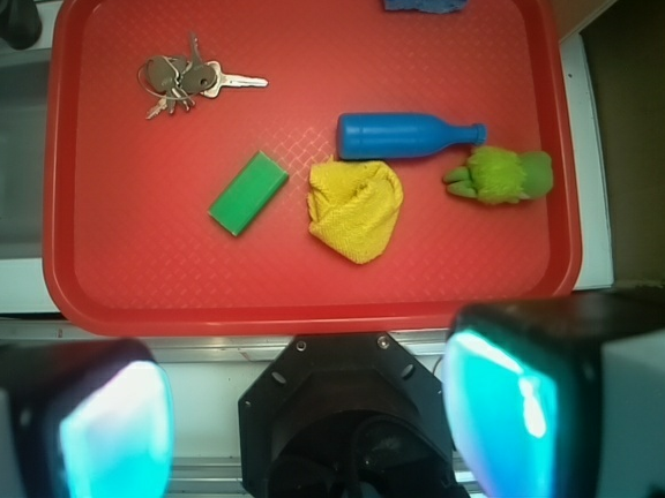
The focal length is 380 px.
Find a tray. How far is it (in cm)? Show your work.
Pixel: (122, 279)
Endpoints: (46, 151), (569, 136)
Size in pixels = √((569 - 46)² + (151 - 136)²) = 523 px
Actual size ≈ 40.9 cm
Distance from the camera = focal length × actual size / size in pixels = 380 × 40.9 / 523 = 29.7 cm
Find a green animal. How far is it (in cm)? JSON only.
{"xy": [501, 173], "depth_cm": 26.9}
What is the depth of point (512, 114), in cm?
30.7
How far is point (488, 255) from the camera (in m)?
0.30
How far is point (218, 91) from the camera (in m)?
0.30
